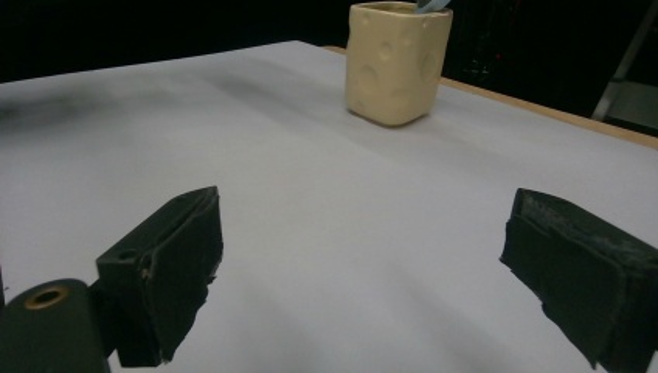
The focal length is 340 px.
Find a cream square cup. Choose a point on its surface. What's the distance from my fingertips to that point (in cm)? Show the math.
Where the fingertips would meet: at (355, 205), depth ≈ 11.2 cm
Cream square cup: at (398, 62), depth ≈ 32.0 cm
Ahead = object depth - fingertip depth = 32.0 - 11.2 = 20.8 cm
Right of the fingertips ≈ 5.7 cm
Down from the fingertips ≈ -12.3 cm
Total distance = √(ahead² + right² + down²) = √(20.8² + 5.7² + (-12.3)²) = 24.8 cm
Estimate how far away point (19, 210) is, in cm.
23.9
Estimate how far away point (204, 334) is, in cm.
16.4
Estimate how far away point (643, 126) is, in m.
1.359
